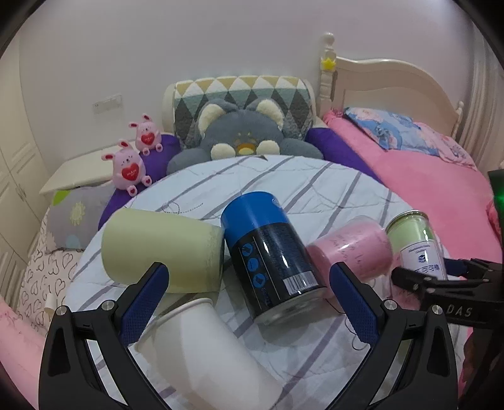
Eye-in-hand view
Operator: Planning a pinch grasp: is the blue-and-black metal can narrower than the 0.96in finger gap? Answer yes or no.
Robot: no
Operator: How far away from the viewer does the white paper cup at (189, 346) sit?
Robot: 3.4in
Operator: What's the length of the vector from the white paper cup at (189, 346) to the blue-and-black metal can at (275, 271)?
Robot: 3.0in
